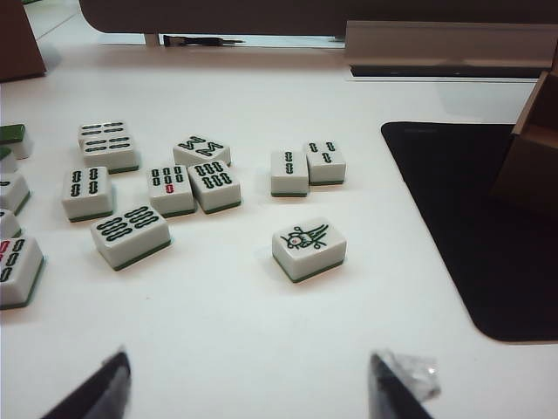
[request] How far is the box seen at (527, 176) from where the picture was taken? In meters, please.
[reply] ~0.324 meters.
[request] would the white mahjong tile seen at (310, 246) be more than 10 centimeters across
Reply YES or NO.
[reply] NO.
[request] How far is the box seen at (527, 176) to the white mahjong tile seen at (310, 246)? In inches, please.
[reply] ~7.7 inches.
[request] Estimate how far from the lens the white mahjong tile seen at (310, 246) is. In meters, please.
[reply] ~0.268 meters.
